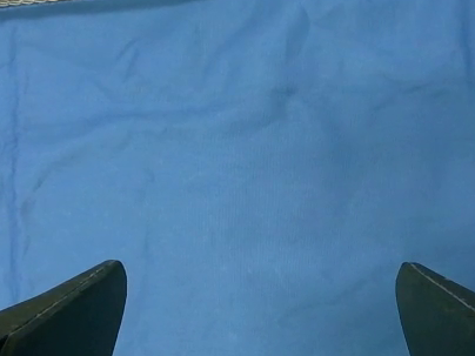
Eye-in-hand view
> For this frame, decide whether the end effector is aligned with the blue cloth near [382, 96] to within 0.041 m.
no
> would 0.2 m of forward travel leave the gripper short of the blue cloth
no
